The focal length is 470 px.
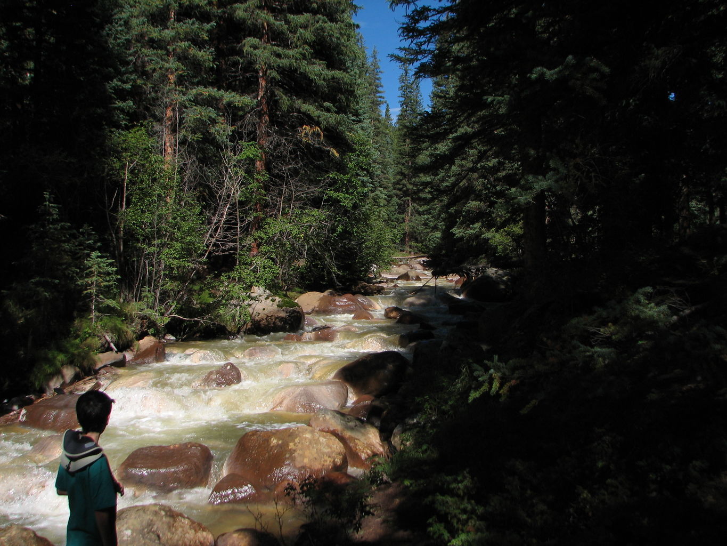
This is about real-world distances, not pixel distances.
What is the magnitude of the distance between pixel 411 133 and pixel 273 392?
6.33 m

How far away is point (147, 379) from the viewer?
8.88 metres

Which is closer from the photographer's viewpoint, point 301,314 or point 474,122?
point 474,122

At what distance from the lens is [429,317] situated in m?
15.5

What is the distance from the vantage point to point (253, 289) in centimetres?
1241

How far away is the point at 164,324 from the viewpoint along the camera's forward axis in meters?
12.0

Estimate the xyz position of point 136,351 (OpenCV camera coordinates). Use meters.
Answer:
(-5.23, 1.81, 10.76)

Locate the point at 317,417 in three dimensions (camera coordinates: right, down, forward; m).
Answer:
(-0.69, 2.16, 6.97)

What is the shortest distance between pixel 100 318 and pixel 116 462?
5.00 metres

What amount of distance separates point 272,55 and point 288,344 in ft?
32.3

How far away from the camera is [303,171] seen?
16375 mm

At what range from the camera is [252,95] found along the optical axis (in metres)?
16.7

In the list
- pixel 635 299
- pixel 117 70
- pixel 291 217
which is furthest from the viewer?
pixel 291 217

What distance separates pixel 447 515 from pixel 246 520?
7.95 ft

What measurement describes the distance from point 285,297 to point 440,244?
18.2 feet

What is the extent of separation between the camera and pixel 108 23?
39.9 feet

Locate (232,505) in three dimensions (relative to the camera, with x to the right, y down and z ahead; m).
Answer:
(-1.52, 2.70, 5.43)

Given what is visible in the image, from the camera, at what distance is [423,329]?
12875mm

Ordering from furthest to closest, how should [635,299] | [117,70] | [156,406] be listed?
[117,70] > [156,406] > [635,299]

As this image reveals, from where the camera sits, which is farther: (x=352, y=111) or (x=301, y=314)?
(x=352, y=111)

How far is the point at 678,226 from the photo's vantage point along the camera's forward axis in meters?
8.23

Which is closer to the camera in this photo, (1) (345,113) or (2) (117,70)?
(2) (117,70)

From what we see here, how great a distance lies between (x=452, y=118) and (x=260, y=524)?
26.8 ft
